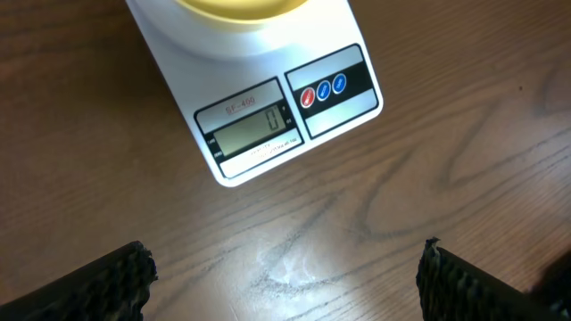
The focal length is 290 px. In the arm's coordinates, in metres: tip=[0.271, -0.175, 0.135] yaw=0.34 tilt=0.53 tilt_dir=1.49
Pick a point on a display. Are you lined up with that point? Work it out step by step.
Display: pixel (264, 124)
Where the gripper would land: (244, 205)
Offset right in the picture: about 0.012 m
Offset up in the picture: about 0.064 m
Picture right, in the arm's axes = (cos(yaw), sin(yaw)) = (cos(0.34), sin(0.34)) = (0.943, 0.333)
Picture up, in the arm's axes = (-sin(yaw), cos(yaw)) = (-0.333, 0.943)
Move = offset right * picture right + offset up * picture up = 0.012 * (0.943, 0.333) + 0.064 * (-0.333, 0.943) = (-0.010, 0.064) m
Target = tip + move = (0.271, -0.175) + (-0.010, 0.064) = (0.261, -0.111) m
Distance to move = sqrt((-0.010)^2 + 0.064^2) = 0.065 m
Lined up (within 0.02 m)? 0.065 >= 0.02, so no
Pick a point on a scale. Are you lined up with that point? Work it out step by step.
Scale: pixel (274, 85)
Where the gripper would land: (244, 205)
Offset right in the picture: about 0.018 m
Offset up in the picture: about 0.092 m
Picture right, in the arm's axes = (cos(yaw), sin(yaw)) = (cos(0.34), sin(0.34)) = (0.943, 0.333)
Picture up, in the arm's axes = (-sin(yaw), cos(yaw)) = (-0.333, 0.943)
Move = offset right * picture right + offset up * picture up = 0.018 * (0.943, 0.333) + 0.092 * (-0.333, 0.943) = (-0.014, 0.093) m
Target = tip + move = (0.271, -0.175) + (-0.014, 0.093) = (0.257, -0.082) m
Distance to move = sqrt((-0.014)^2 + 0.093^2) = 0.094 m
Lined up (within 0.02 m)? 0.094 >= 0.02, so no
